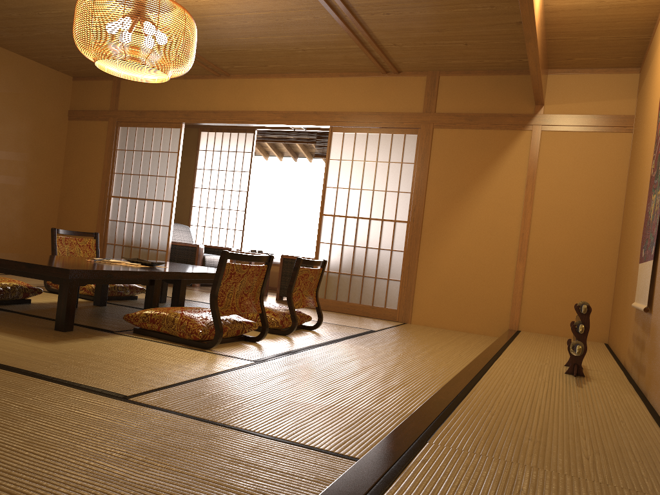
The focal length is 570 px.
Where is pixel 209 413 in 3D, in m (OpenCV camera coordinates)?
(-0.41, 0.53, 1.95)

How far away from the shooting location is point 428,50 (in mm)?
5109

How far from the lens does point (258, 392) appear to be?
2.30 meters

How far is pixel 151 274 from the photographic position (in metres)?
3.58

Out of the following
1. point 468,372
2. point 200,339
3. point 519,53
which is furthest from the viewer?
point 519,53

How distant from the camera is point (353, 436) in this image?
1.88m

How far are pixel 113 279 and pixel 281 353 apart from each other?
114 cm

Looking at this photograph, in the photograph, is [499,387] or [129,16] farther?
[129,16]

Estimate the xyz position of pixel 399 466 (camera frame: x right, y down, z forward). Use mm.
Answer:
(168, 505, 1387)

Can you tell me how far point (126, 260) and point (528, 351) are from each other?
308 cm

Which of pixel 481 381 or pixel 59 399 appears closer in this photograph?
pixel 59 399

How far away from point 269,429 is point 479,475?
725 mm

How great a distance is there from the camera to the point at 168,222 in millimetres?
10213

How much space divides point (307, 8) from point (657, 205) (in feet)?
9.74

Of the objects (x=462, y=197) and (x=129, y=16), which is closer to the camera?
(x=129, y=16)

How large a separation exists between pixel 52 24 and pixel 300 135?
136 inches

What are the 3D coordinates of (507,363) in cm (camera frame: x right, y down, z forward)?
(100, 59, 322)

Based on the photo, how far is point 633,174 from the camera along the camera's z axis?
4.52m

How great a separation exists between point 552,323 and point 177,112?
4.74 m

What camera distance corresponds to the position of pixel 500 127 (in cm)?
537

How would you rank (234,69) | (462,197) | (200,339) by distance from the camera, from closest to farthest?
(200,339), (462,197), (234,69)

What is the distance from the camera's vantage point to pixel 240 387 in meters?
2.36

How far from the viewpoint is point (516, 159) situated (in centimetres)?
531
